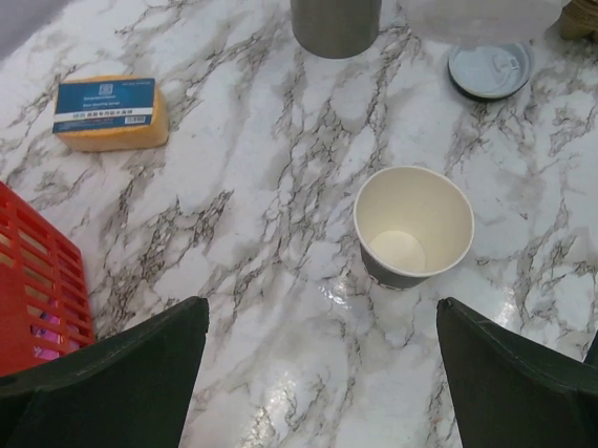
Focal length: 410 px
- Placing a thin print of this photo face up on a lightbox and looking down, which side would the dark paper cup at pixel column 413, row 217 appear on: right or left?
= right
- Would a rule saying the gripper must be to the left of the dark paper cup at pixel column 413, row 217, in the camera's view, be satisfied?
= yes
